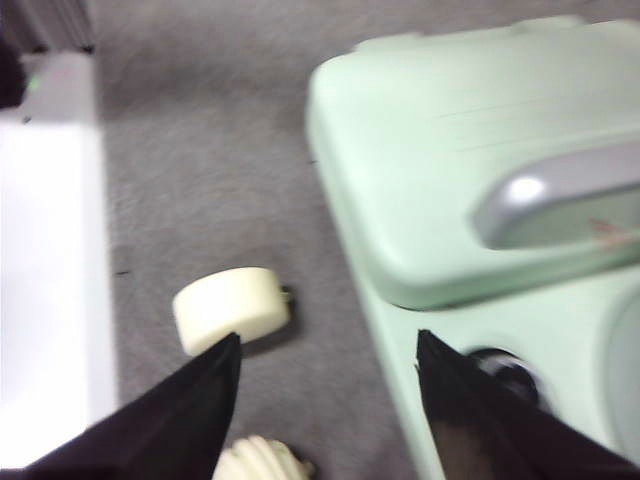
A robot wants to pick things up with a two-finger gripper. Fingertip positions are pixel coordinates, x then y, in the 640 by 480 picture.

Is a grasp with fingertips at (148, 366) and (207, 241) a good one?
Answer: No

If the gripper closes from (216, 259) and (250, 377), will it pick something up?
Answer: Yes

